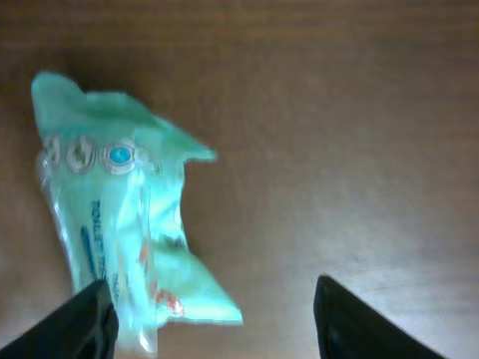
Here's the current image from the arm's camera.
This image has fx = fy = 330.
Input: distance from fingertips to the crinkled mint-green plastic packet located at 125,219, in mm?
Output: roughly 43 mm
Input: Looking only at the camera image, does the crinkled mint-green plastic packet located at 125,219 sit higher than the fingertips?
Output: yes
